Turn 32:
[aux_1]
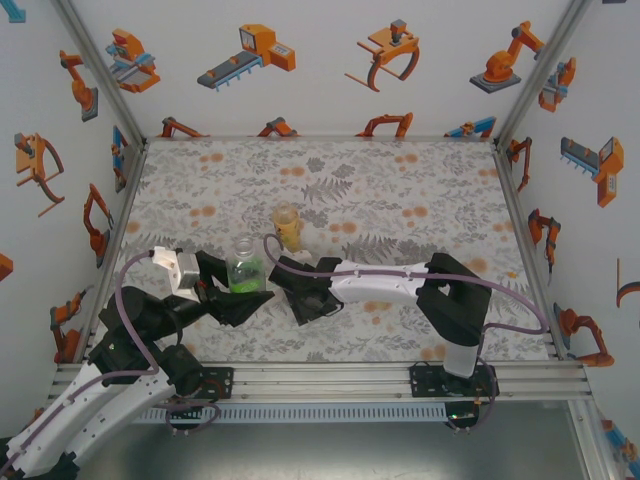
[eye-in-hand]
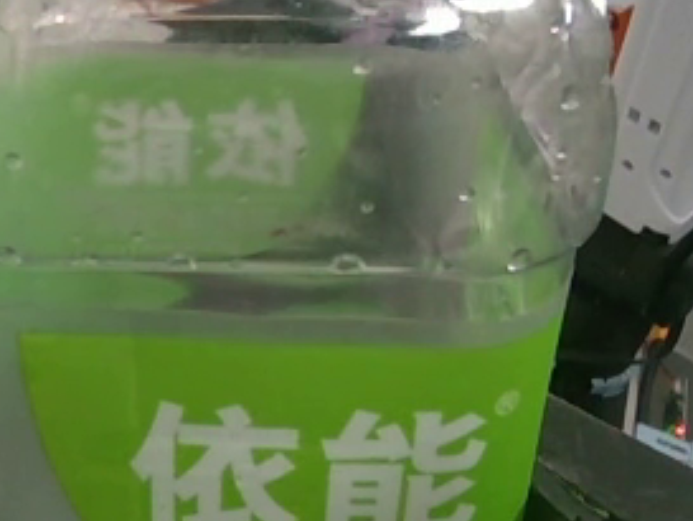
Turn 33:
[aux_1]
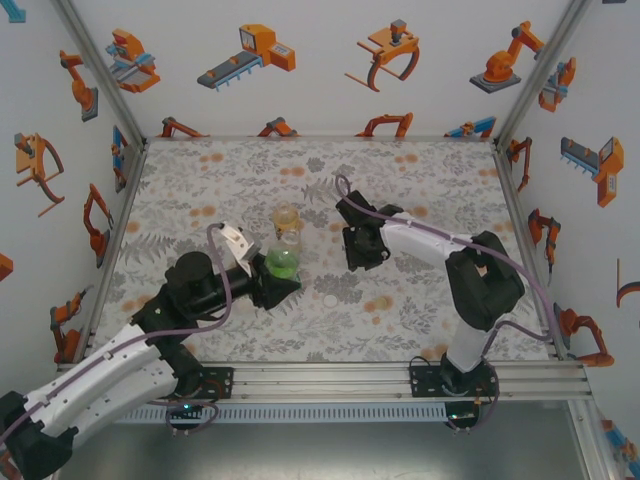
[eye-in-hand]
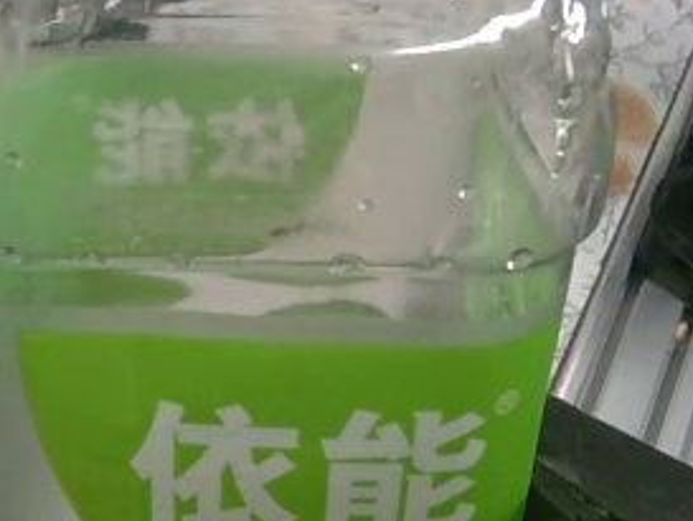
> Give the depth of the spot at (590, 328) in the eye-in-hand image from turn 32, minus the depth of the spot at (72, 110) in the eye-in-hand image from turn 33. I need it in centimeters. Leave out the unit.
51.6
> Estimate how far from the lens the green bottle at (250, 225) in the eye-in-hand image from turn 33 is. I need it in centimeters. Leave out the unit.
6.7
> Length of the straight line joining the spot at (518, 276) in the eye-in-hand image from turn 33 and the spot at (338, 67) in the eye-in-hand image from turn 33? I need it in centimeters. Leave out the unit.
1.9
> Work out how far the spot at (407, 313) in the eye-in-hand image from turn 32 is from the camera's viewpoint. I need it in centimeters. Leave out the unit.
7.5
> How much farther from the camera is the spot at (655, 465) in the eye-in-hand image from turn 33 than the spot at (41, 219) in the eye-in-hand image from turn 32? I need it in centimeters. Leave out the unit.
2.2
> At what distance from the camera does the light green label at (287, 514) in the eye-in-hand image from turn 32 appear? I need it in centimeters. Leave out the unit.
8.1
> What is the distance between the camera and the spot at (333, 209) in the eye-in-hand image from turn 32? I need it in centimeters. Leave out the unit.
7.2
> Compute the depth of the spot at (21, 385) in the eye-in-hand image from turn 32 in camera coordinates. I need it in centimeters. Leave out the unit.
7.5
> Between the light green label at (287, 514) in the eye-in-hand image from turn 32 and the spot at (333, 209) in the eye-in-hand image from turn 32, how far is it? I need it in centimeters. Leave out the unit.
2.6
